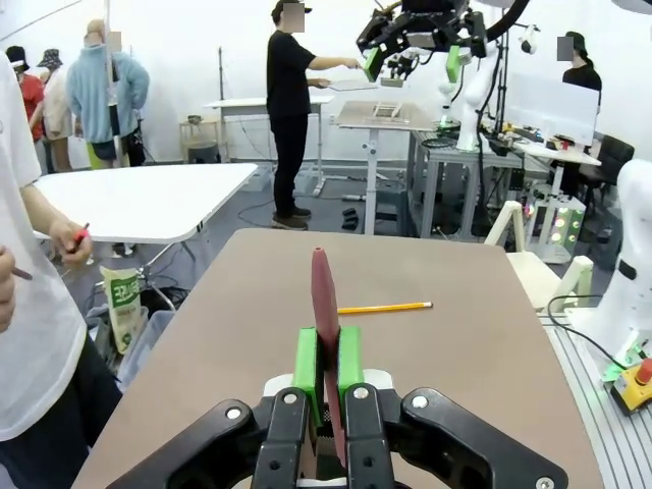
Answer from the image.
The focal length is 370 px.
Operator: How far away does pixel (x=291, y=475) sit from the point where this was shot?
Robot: 3.1in
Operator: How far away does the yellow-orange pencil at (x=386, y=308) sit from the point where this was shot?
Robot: 22.9in
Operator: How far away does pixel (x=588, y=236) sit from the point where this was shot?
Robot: 108.6in
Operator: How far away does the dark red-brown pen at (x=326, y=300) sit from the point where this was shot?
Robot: 5.3in
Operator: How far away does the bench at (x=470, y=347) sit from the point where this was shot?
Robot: 19.9in
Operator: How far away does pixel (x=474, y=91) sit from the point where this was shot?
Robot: 72.4in
